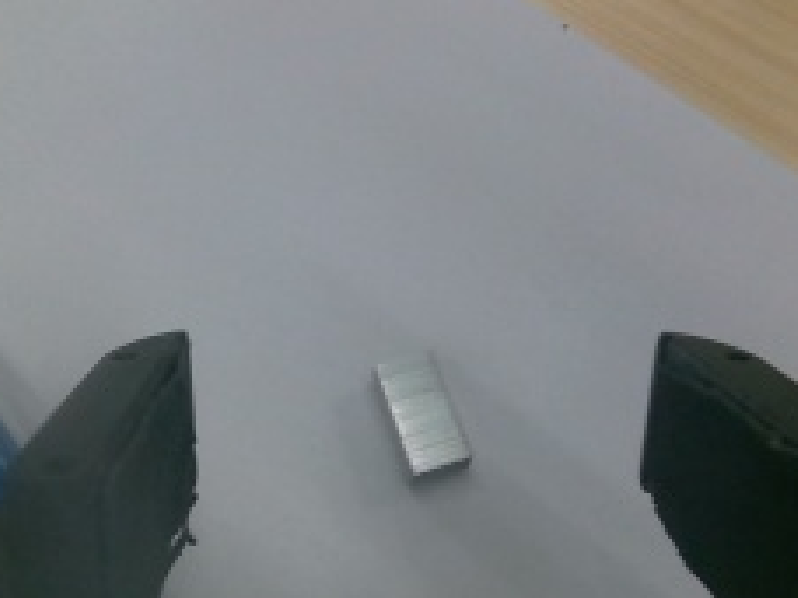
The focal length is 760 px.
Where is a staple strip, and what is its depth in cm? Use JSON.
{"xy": [421, 414], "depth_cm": 14.9}
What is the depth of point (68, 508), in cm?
6.8
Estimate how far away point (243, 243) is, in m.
0.175
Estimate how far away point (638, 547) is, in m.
0.143
